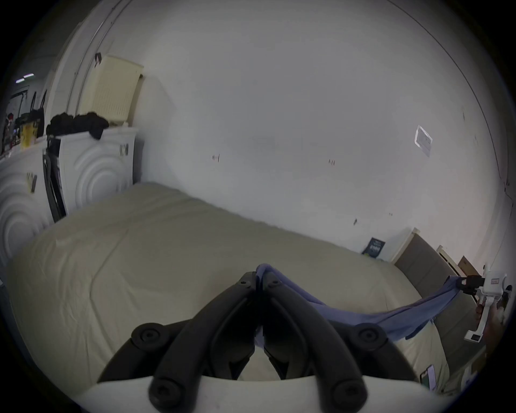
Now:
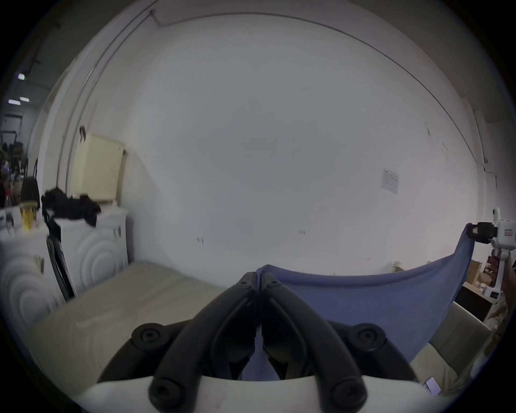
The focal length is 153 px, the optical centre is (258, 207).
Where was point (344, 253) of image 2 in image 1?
[370, 199]
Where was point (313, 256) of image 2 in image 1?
[338, 194]
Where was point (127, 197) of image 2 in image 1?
[139, 119]
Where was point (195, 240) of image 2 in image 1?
[209, 158]
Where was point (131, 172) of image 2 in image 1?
[147, 93]
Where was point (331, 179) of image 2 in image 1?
[367, 115]
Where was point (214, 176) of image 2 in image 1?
[240, 90]
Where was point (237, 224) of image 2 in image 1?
[259, 141]
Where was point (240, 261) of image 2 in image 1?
[258, 186]
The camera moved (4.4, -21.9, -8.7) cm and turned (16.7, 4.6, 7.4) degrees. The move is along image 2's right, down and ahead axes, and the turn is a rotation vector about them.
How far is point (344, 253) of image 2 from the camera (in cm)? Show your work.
In image 1: (370, 199)
Lens distortion: too large to triangulate
Depth by eye ≈ 94.9 cm
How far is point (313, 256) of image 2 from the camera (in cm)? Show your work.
In image 1: (338, 194)
Lens distortion: too large to triangulate
Depth by eye ≈ 95.4 cm
